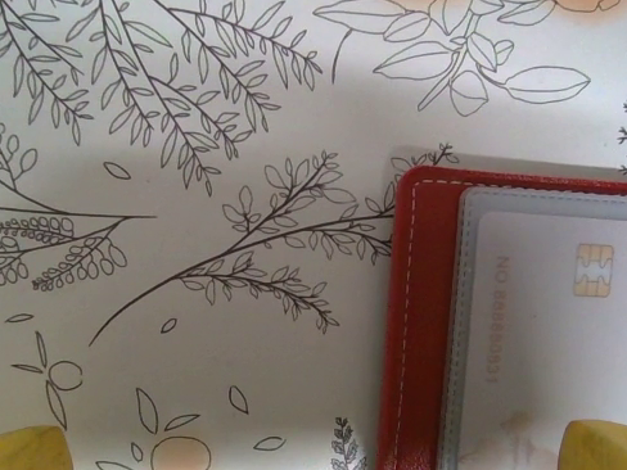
1. From the camera's point of view, is the red stitched leather-like folding wallet @ (416, 365) more than 0.2 m away?
No
2. Which is the closer of the two, the point at (610, 453) or the point at (188, 459)?
point at (610, 453)
3. Tell me if the point at (121, 113) is nearer to the camera than 0.21 m.
Yes
4. Give me the depth of the point at (39, 367). Use meters.
0.102
